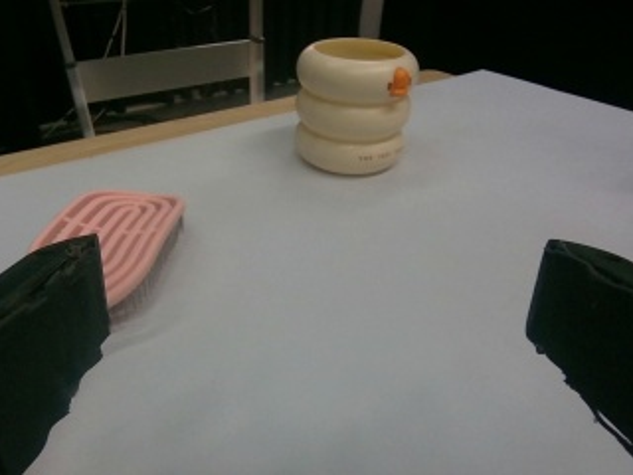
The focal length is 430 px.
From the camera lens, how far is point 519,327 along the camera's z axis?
10.14 inches

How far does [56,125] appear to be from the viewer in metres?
1.67

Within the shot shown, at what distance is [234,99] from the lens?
2055 mm

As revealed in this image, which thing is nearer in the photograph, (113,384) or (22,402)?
(22,402)

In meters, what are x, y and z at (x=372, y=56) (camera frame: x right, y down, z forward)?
(0.050, -0.165, 0.396)

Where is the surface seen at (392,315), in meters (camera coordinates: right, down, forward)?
(0.044, 0.046, 0.257)

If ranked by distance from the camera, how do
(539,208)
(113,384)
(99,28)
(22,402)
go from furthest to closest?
(99,28)
(539,208)
(113,384)
(22,402)

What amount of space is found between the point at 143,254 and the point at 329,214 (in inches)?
6.04

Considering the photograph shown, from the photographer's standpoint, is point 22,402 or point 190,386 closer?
point 22,402

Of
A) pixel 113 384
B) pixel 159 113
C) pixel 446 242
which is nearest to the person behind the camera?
pixel 113 384

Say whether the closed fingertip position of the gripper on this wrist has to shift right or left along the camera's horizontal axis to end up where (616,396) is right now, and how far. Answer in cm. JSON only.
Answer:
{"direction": "right", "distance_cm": 5.0}

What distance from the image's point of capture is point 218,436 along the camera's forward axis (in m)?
0.19

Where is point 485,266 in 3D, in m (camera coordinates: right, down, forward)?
(0.113, 0.019, 0.301)

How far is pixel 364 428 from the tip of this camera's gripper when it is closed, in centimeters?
11.9

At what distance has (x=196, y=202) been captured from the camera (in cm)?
34.2

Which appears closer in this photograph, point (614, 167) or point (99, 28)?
point (614, 167)

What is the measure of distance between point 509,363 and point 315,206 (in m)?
0.18

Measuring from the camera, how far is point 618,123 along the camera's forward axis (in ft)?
1.75

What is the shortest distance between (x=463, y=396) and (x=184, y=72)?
1795mm

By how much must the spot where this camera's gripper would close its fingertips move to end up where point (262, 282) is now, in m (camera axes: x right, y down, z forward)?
(-0.034, 0.021, 0.158)

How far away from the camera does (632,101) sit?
2.758 feet

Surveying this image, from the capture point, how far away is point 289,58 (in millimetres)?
2246

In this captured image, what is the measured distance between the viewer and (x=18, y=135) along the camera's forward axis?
148.8 cm

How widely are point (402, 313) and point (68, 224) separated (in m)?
0.21

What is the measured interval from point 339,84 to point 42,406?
1.053 feet

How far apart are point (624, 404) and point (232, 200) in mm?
304

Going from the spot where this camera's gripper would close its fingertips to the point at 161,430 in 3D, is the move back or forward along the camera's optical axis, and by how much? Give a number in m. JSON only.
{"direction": "forward", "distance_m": 0.074}
